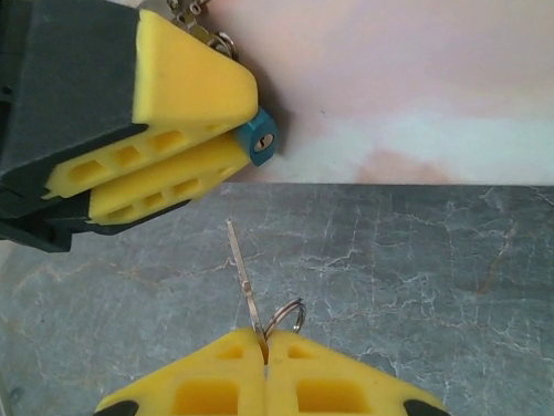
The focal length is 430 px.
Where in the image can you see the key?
(239, 258)

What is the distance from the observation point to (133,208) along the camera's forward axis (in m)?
0.15

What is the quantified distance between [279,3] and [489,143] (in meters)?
0.06

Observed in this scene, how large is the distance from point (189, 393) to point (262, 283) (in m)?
0.23

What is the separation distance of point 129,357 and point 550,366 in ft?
0.98

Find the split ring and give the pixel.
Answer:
(289, 315)

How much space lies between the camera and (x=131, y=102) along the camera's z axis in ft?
0.36

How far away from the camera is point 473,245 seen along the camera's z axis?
22.3 cm

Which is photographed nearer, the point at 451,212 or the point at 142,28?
the point at 142,28

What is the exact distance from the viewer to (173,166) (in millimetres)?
139

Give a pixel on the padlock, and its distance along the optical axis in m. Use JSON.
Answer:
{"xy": [262, 139], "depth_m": 0.138}

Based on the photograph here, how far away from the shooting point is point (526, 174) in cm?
9.3

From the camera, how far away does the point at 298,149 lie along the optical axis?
14.5 cm

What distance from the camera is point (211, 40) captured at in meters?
0.13

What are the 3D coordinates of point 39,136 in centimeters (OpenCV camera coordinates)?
(-6.0, -1.8, 10.6)

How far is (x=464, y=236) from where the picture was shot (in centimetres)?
22.8

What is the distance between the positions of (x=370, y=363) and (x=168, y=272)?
20.2cm

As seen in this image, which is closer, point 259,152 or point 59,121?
point 59,121

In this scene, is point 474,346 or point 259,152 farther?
point 474,346

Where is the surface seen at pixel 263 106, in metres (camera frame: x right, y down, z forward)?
(-0.004, -0.034, 0.142)
